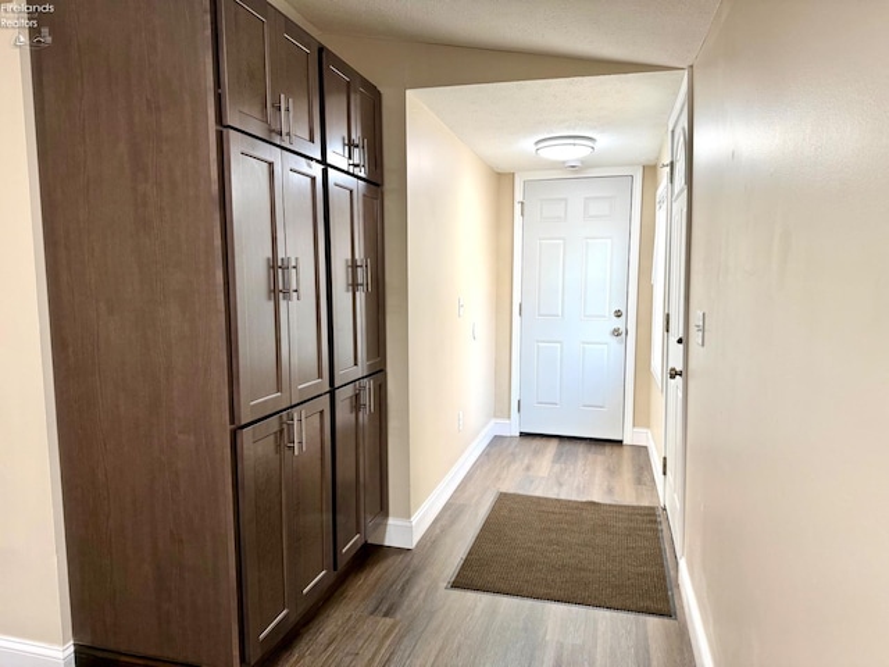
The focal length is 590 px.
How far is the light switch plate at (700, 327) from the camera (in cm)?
218.2
